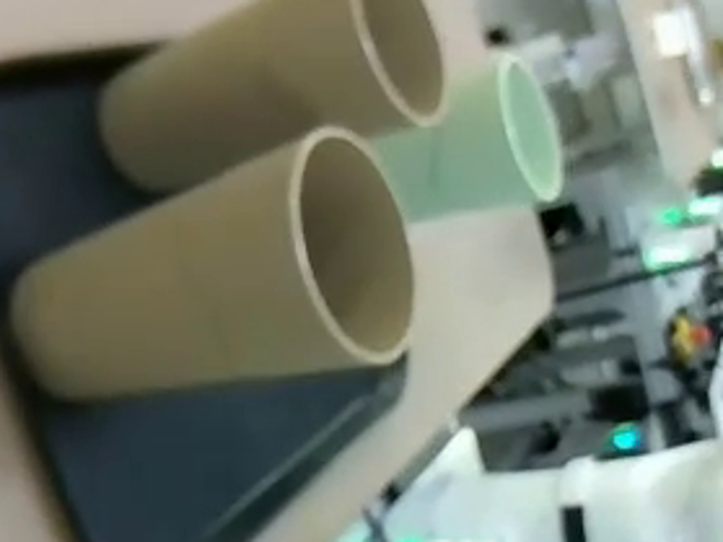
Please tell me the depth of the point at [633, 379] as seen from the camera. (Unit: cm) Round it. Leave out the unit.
256
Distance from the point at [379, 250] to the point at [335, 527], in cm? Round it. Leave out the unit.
25
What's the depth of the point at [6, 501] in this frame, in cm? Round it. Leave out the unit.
36
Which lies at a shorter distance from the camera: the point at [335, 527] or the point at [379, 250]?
point at [379, 250]
